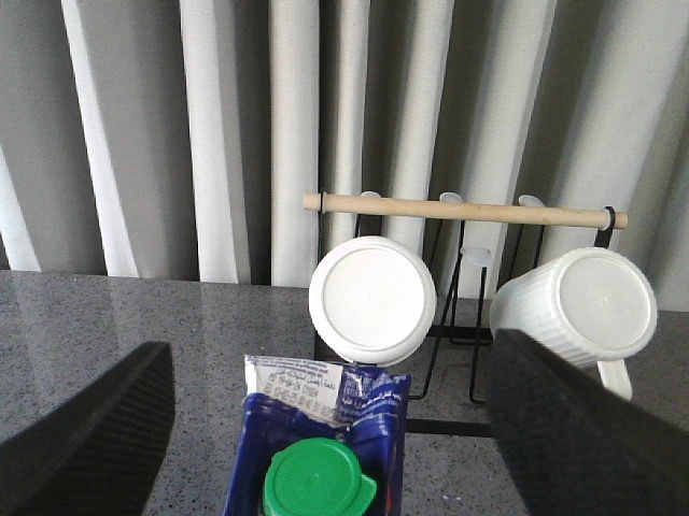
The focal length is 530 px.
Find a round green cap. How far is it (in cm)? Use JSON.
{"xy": [320, 482], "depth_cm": 17.2}
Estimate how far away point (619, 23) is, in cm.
46.8
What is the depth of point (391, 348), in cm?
34.5
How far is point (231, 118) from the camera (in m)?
0.528
